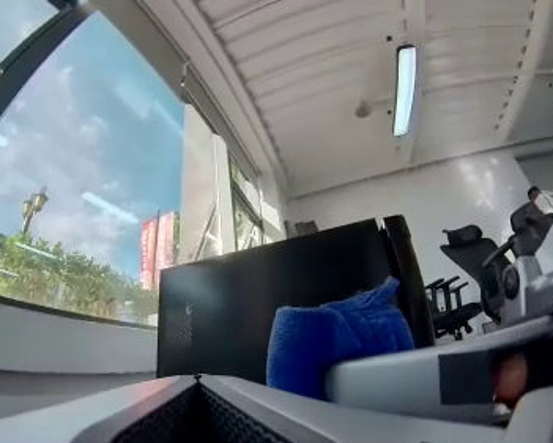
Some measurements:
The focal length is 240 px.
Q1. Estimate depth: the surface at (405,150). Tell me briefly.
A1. 371.6 cm, roughly.

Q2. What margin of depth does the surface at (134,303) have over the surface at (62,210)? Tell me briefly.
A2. The surface at (134,303) is farther by 25.4 cm.

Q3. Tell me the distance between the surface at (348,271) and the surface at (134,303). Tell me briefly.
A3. Best guess: 97.7 cm.

